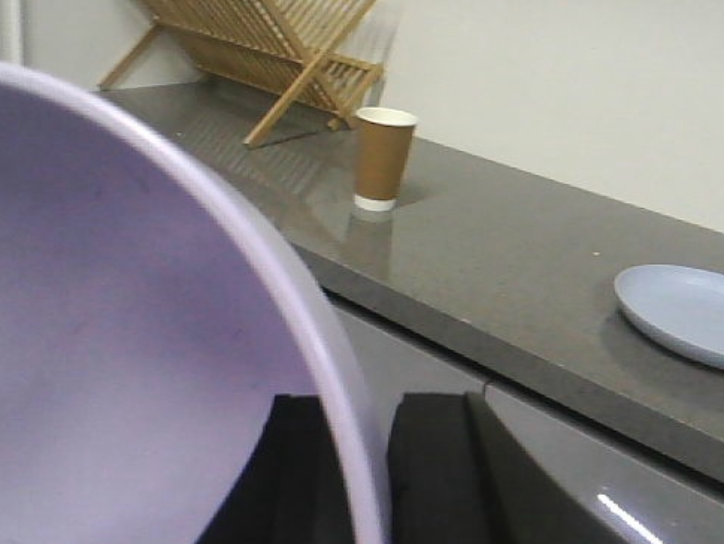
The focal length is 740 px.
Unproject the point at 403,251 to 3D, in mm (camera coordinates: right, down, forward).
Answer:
(53, -25, 929)

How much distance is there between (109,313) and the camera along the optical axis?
0.152 m

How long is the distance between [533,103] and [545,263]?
0.457 meters

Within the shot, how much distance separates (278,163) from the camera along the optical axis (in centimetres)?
118.4

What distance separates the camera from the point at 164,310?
0.147 metres

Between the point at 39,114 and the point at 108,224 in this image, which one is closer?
the point at 39,114

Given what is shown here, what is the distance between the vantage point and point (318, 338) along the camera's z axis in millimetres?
89

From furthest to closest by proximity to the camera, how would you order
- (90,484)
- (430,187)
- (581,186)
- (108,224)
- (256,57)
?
1. (256,57)
2. (581,186)
3. (430,187)
4. (90,484)
5. (108,224)

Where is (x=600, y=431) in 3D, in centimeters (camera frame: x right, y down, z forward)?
(23.5, 15.6, 73.2)

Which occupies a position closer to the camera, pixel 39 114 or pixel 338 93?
pixel 39 114

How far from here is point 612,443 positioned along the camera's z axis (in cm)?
72.4

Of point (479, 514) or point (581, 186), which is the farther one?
point (581, 186)

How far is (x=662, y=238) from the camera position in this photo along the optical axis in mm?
1094

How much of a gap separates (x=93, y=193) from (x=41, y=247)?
2.2 centimetres

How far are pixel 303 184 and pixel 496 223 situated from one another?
292 mm

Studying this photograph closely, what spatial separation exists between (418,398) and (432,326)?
0.702 metres

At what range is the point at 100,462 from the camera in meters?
0.160

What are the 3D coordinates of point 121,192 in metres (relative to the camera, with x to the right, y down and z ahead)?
(-0.041, -0.014, 0.129)

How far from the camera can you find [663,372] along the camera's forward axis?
29.08 inches

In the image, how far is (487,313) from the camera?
80.6 centimetres

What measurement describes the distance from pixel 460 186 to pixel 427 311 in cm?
44.1

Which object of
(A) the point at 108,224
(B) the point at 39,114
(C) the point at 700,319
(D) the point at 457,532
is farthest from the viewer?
(C) the point at 700,319

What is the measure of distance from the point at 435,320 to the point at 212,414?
2.195ft
